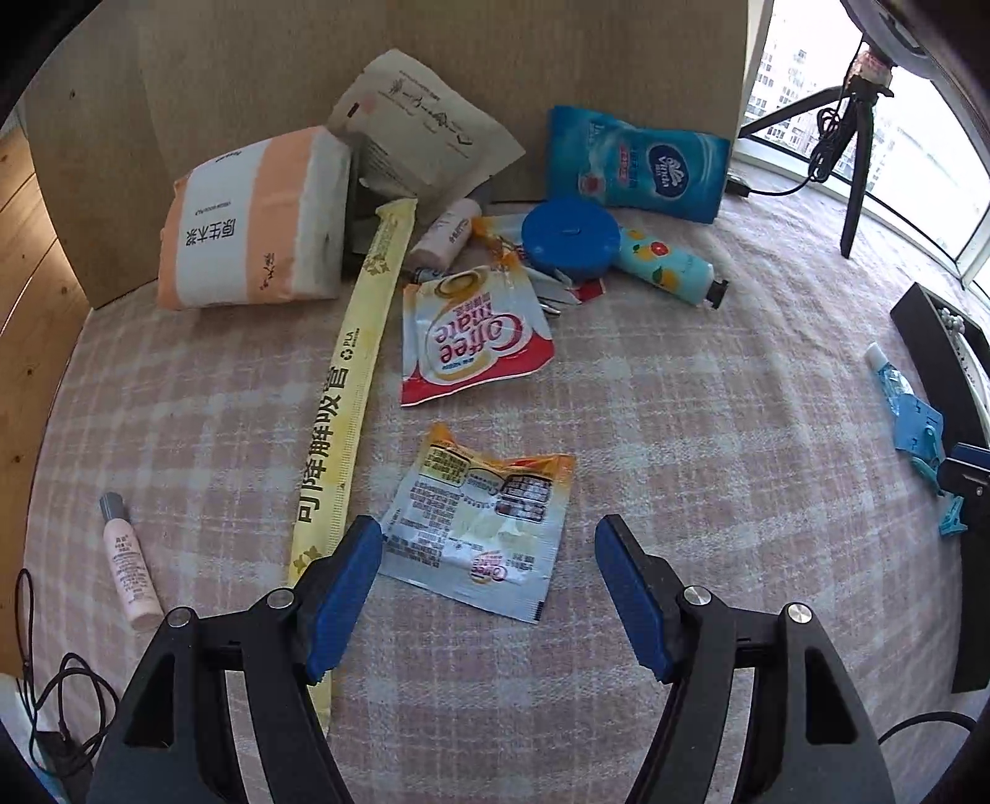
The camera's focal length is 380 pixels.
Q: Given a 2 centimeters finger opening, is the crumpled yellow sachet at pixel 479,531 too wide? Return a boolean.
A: true
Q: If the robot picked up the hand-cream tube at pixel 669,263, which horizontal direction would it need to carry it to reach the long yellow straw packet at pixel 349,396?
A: left
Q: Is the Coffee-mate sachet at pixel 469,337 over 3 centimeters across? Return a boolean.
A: true
